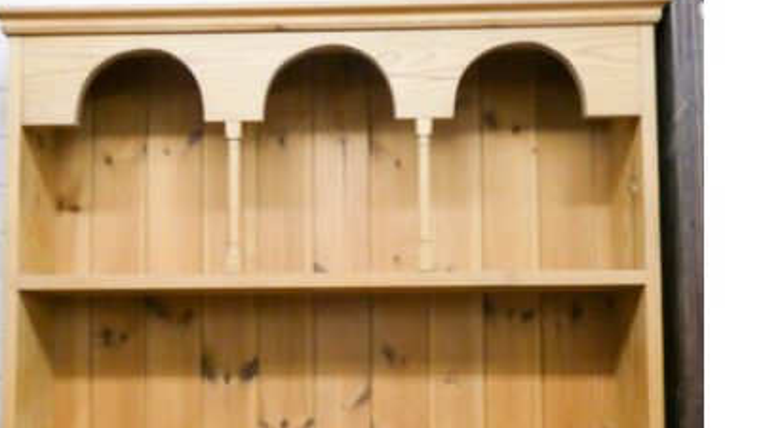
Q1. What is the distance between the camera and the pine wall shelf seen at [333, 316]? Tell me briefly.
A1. Close to 1.53 m.

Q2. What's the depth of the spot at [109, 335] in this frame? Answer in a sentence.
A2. It's 1.54 m away.

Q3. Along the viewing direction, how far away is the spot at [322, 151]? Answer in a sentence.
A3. The spot at [322, 151] sits about 1.53 m away.

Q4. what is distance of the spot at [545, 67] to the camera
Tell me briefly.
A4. Roughly 1.53 m from the viewpoint.

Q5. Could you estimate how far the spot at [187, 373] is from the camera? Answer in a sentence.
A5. The depth is 1.53 m.

